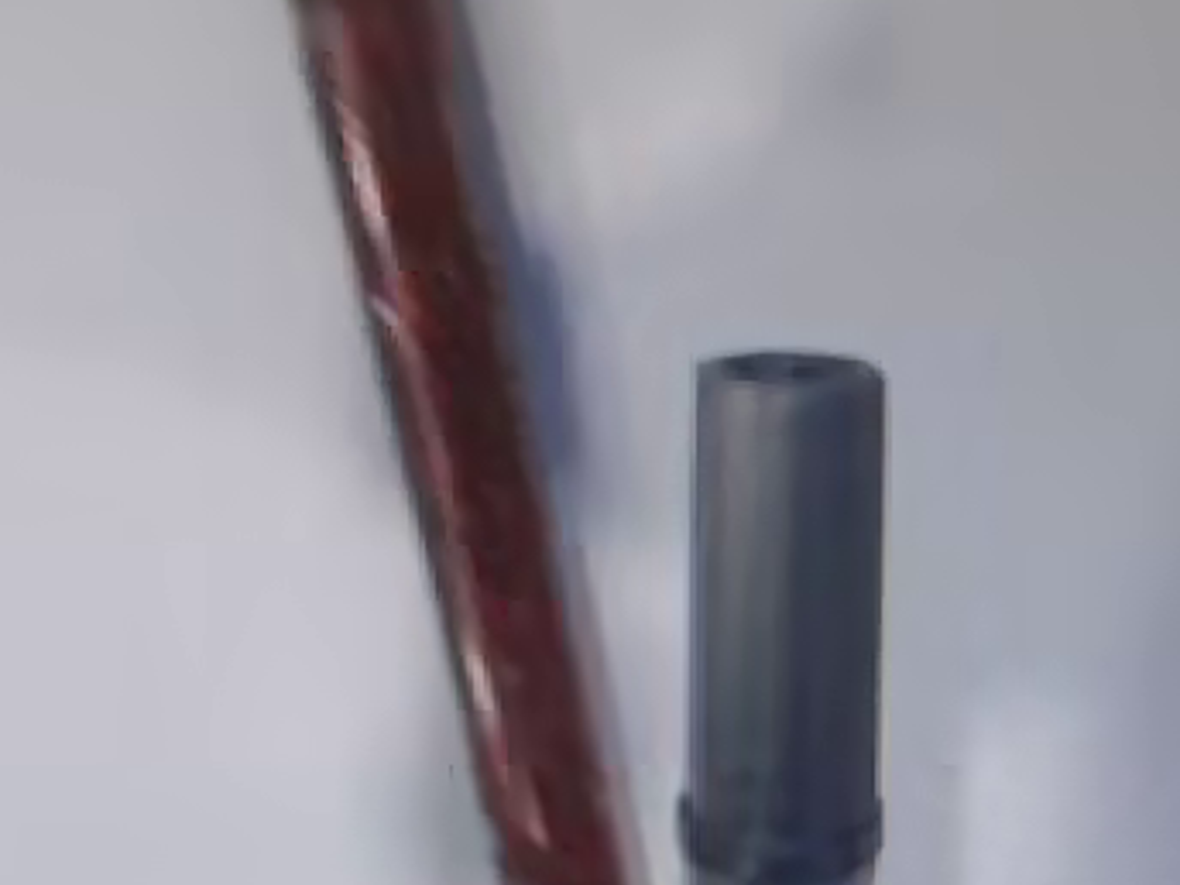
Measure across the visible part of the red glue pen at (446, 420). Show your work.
Actual size ≈ 1.3 cm
Edges: (395, 432), (522, 404)
Apparent size = √((522 − 395)² + (432 − 404)²) = 130 px
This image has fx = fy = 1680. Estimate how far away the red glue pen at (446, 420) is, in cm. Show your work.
Distance = focal length × actual size / apparent size = 1680 × 1.3 / 130 = 16.8 cm
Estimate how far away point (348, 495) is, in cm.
18.4
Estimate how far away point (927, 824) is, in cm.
19.0
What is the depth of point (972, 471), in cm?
18.0
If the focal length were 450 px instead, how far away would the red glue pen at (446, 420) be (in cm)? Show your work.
Distance = focal length × actual size / apparent size = 450 × 1.3 / 130 = 4.5 cm
